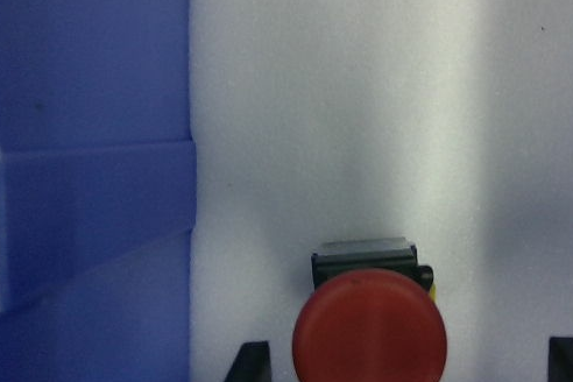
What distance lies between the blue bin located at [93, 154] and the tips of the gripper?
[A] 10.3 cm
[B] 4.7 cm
[A]
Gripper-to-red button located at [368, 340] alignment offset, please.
Left by 1.1 cm, then up by 1.4 cm.
